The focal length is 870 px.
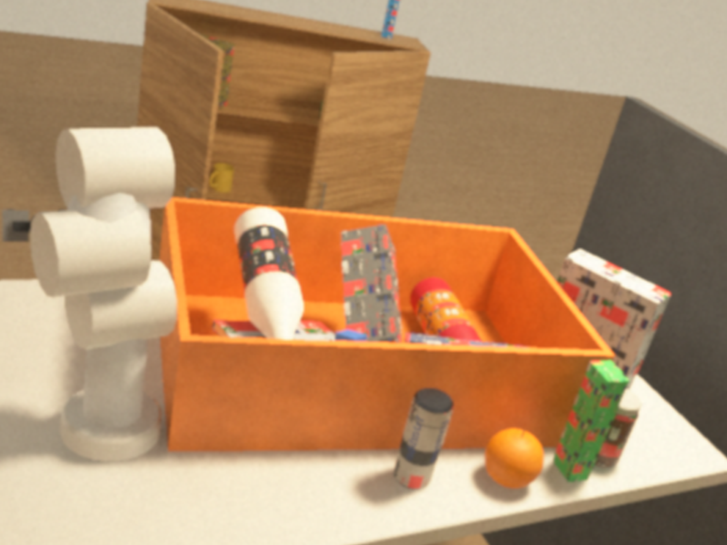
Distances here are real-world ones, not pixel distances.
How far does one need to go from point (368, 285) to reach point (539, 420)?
0.320m

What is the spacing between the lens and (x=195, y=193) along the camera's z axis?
2.584 meters

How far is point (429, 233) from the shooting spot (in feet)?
4.951

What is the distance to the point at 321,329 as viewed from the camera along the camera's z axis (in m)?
1.294

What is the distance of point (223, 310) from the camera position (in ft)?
4.742

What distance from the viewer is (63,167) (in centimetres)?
99.4

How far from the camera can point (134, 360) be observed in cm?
105.8

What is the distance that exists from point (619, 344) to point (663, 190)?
1.358 feet

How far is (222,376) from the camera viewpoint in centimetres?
108.6

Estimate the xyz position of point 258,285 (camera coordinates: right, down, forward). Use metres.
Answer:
(-0.143, 0.018, 1.207)

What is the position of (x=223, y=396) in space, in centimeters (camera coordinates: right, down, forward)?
(-17.3, 15.5, 110.1)

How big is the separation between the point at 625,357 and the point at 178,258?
70.5 centimetres

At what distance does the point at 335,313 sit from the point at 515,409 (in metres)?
0.404

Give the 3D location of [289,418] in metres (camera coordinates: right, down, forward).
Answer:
(-0.096, 0.191, 1.143)

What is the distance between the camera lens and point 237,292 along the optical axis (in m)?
1.483

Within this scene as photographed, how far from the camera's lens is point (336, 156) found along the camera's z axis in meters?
2.806
